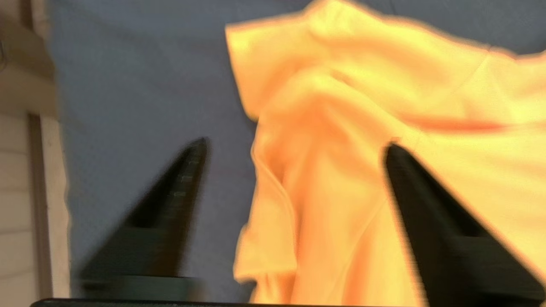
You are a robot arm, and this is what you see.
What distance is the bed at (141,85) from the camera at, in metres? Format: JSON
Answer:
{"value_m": 0.216}
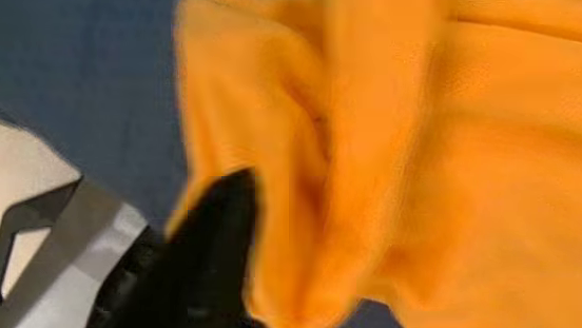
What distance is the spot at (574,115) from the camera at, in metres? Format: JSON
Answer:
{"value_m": 0.184}
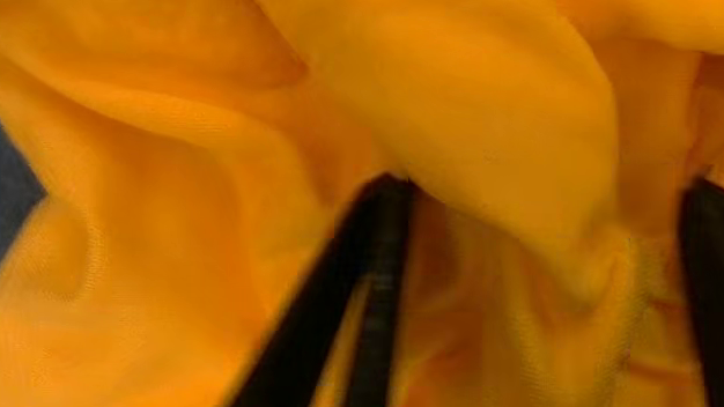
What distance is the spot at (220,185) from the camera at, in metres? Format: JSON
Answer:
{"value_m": 0.157}
